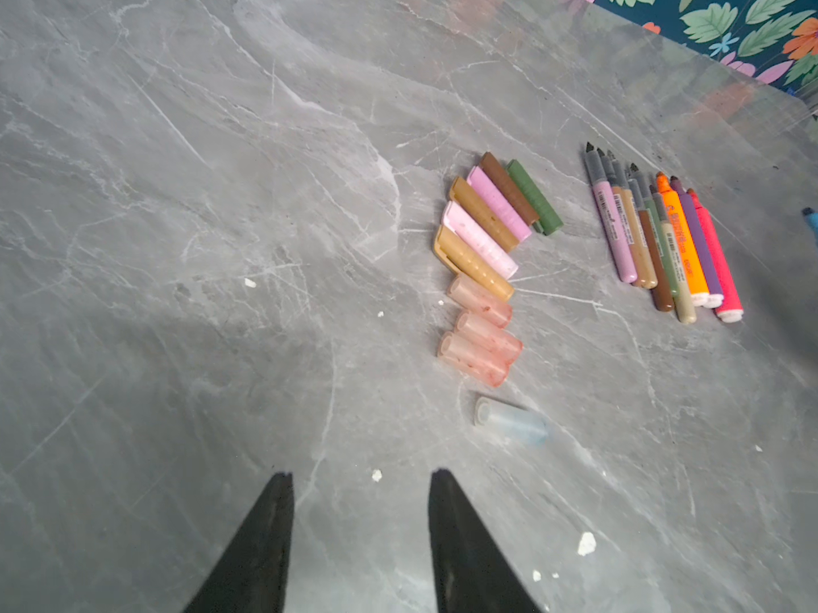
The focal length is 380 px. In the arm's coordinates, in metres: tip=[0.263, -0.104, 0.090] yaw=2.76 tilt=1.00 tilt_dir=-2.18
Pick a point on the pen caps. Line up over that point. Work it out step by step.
Pen caps: pixel (482, 238)
Spot straight below the gripper: (296, 497)
Error right in the image ≈ 0.101 m
Error up in the image ≈ 0.132 m
Image right, in the arm's axes = (cos(yaw), sin(yaw)) = (cos(2.76), sin(2.76)) = (-0.928, 0.372)
Image up, in the arm's axes = (-sin(yaw), cos(yaw)) = (-0.372, -0.928)
Move = error right × image right + error up × image up = 0.101 × (-0.928, 0.372) + 0.132 × (-0.372, -0.928) = (-0.143, -0.085) m
Target = tip + move = (0.263, -0.104) + (-0.143, -0.085) = (0.120, -0.189) m
Length of the move = √((-0.143)² + (-0.085)²) = 0.166 m
Already lined up (within 0.02 m)? 0.166 ≥ 0.02, so no
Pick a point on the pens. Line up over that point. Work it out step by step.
Pens: pixel (668, 244)
Spot straight below the gripper: (296, 497)
Error right in the image ≈ 0.287 m
Error up in the image ≈ 0.167 m
Image right, in the arm's axes = (cos(yaw), sin(yaw)) = (cos(2.76), sin(2.76)) = (-0.928, 0.372)
Image up, in the arm's axes = (-sin(yaw), cos(yaw)) = (-0.372, -0.928)
Move = error right × image right + error up × image up = 0.287 × (-0.928, 0.372) + 0.167 × (-0.372, -0.928) = (-0.328, -0.048) m
Target = tip + move = (0.263, -0.104) + (-0.328, -0.048) = (-0.065, -0.152) m
Length of the move = √((-0.328)² + (-0.048)²) = 0.331 m
Already lined up (within 0.02 m)? 0.331 ≥ 0.02, so no
